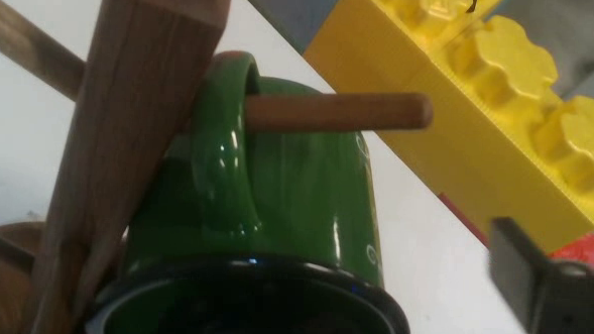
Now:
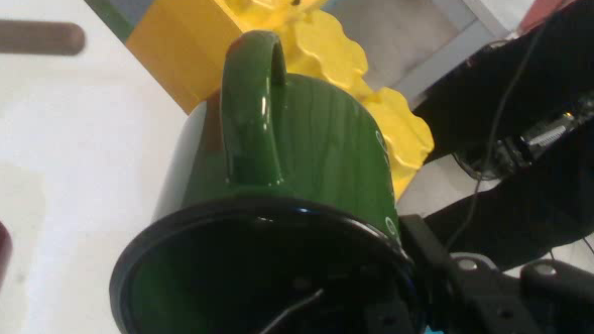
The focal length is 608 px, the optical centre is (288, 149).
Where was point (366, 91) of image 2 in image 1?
[554, 101]
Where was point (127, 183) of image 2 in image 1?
hidden
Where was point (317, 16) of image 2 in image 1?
[497, 23]
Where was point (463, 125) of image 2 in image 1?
out of view
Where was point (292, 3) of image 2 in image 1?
[467, 11]
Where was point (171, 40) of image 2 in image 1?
[341, 60]
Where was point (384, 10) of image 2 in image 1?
[546, 6]
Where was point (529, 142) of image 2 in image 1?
out of view
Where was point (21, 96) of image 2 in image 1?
hidden
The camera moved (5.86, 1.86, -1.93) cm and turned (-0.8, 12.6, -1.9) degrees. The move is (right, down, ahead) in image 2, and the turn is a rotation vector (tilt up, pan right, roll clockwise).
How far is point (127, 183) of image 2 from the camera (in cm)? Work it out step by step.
Same point in image 1: hidden, so can't triangulate
Estimated depth ≈ 49.4 cm
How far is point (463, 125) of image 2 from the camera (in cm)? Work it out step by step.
Same point in image 1: out of view, so can't triangulate
Estimated depth ≈ 158.9 cm
